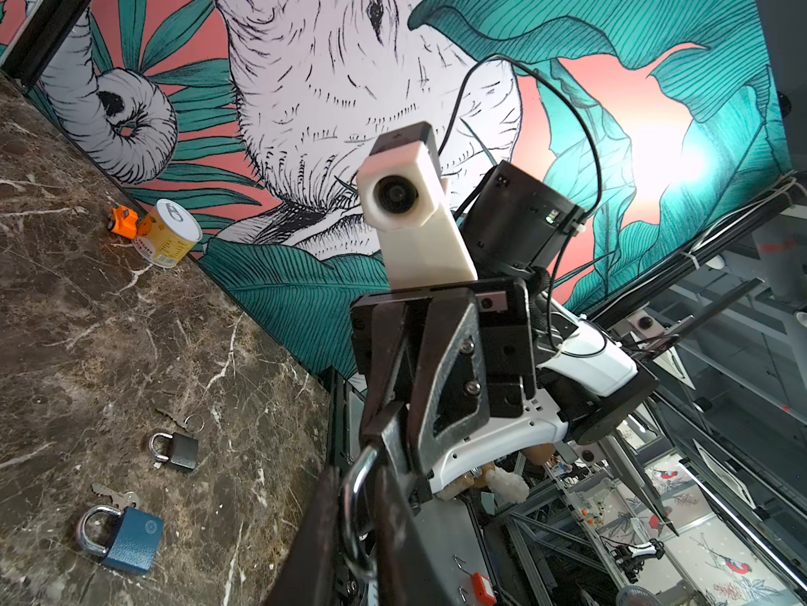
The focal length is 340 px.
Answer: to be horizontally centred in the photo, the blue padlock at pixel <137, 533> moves right.
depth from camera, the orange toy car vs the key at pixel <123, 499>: farther
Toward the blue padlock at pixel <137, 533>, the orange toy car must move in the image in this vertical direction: down.
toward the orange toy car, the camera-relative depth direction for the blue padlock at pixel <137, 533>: farther
